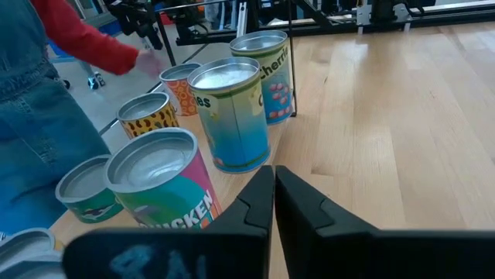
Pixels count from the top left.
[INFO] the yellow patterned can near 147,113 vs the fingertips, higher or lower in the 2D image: Higher
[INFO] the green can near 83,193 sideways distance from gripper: Left 17.3 cm
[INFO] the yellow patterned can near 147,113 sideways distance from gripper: Left 12.9 cm
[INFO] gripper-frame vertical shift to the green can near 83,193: Down 8.0 cm
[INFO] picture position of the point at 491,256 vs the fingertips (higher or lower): Lower
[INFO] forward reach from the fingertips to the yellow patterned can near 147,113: 18.5 cm
